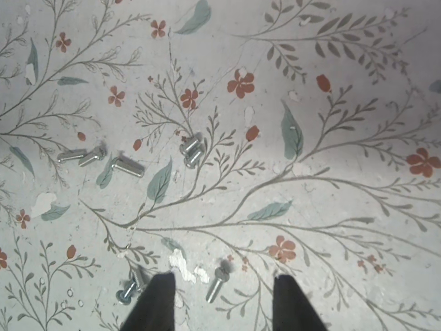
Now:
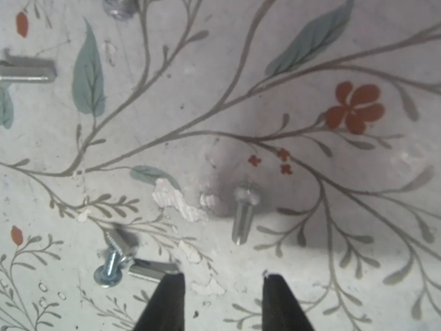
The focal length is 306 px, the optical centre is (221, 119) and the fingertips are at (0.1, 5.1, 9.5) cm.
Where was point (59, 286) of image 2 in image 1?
[82, 295]
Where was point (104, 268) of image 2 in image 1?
[122, 292]
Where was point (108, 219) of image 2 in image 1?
[136, 262]
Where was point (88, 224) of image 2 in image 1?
[122, 260]
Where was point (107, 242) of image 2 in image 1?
[131, 275]
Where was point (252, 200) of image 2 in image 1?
[223, 279]
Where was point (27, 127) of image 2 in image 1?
[113, 192]
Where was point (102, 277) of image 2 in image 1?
[118, 298]
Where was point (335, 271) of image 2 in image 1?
out of view
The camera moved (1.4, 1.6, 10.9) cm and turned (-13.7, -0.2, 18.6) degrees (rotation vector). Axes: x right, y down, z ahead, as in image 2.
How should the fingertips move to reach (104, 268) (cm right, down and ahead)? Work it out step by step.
In image 1: (122, 292)
Lens distortion: small, but non-square pixels can throw off triangulation
Estimated depth ≈ 13.7 cm
Right of the camera ≈ -5.3 cm
Down from the camera ≈ 6.2 cm
Offset = (right, down, depth) − fingertips = (-5.3, 6.2, 13.7) − (0.1, 5.1, 9.5) = (-5.4, 1.1, 4.2) cm
Would closing now pinch that exact spot? no
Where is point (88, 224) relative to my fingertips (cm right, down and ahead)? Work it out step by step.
In image 1: (122, 260)
Lens distortion: small
Corrected for the turn = (122, 260) rotated by (13.7, 0.2, -18.6) degrees = (166, 201)
Disparity in x = 166 − 88 = 78 px
Pixels from centre = 166 − 221 = -55 px
Depth = (focal length × move right − pixels from centre × move ahead) ÷ disparity = (306 × 1.4 − (-55) × 10.9) ÷ 78 = (428.4 − (-599.5)) ÷ 78 = 1027.9 ÷ 78 = 13.2 cm
Right of the camera ≈ -5.8 cm
Down from the camera ≈ 4.2 cm
Offset = (right, down, depth) − fingertips = (-5.8, 4.2, 13.2) − (0.1, 5.1, 9.5) = (-5.9, -0.9, 3.7) cm
Would closing now pinch that exact spot? no
